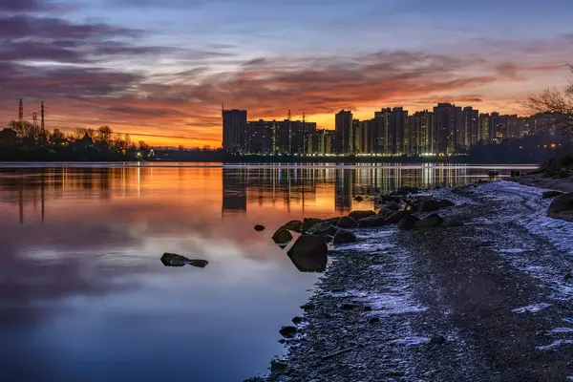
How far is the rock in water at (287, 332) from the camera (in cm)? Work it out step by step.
Edges: (278, 332), (297, 330)
Actual size: about 37.0 cm
Size in pixels = sqrt((297 - 278)^2 + (332 - 330)^2) = 19 px
Focal length: about 550 px
Distance = focal length * actual size / size in pixels = 550 * 37.0 / 19 = 1071.1 cm
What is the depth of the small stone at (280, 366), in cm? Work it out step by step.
Edges: (270, 365), (287, 365)
Actual size: about 28.8 cm
Size in pixels = 287 - 270 = 17 px
Distance = focal length * actual size / size in pixels = 550 * 28.8 / 17 = 931.8 cm
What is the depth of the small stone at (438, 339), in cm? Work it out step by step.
Edges: (429, 340), (446, 340)
Actual size: about 27.3 cm
Size in pixels = 446 - 429 = 17 px
Distance = focal length * actual size / size in pixels = 550 * 27.3 / 17 = 883.2 cm
